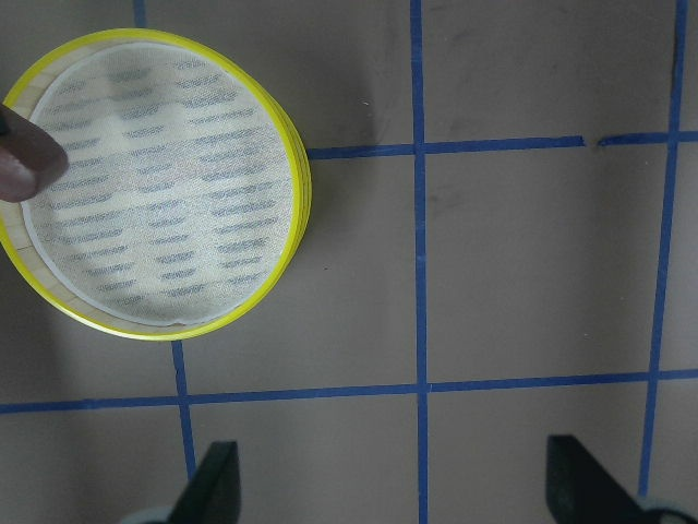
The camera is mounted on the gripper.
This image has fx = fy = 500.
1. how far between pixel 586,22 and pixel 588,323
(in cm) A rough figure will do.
28 centimeters.
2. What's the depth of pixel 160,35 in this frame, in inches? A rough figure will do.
13 inches.
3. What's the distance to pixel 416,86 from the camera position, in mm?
454 millimeters.
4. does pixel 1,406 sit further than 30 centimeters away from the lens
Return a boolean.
True
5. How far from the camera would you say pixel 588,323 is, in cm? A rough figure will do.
50 centimeters.
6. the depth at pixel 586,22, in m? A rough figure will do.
0.44 meters.
